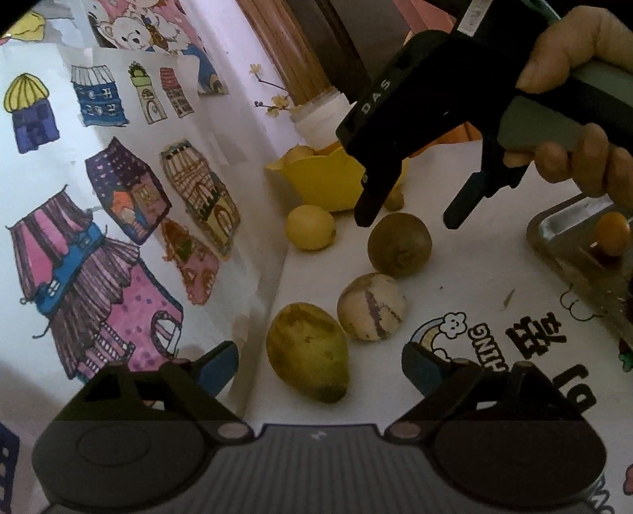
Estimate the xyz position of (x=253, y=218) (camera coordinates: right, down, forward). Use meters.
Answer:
(-0.070, -0.060, 0.307)

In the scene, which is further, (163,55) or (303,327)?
(163,55)

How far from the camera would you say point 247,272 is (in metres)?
0.253

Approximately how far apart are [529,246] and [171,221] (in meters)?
0.276

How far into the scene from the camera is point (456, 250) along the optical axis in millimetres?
242

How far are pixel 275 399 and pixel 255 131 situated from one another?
381 mm

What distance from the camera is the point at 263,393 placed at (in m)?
0.199

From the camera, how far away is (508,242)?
0.711 feet

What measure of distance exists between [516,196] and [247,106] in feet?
1.347

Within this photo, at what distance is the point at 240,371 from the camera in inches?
7.86

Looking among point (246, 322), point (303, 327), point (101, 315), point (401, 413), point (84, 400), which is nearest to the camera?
point (84, 400)

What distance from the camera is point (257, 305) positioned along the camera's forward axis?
0.838 ft

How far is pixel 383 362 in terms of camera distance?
184 mm

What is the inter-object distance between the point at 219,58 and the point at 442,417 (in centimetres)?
52.8

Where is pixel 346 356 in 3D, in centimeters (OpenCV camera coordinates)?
(1.7, 5.0, 17.4)

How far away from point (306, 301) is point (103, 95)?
9.70 inches

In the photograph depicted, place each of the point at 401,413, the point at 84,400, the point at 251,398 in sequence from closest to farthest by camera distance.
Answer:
1. the point at 84,400
2. the point at 401,413
3. the point at 251,398

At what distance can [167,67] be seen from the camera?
0.214 meters

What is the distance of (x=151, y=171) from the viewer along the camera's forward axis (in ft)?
0.559

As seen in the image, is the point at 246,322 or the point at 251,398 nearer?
the point at 251,398

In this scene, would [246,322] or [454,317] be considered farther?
[246,322]

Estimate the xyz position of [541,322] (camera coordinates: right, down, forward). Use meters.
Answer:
(0.142, 0.031, 0.146)

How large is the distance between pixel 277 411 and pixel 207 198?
17.5cm
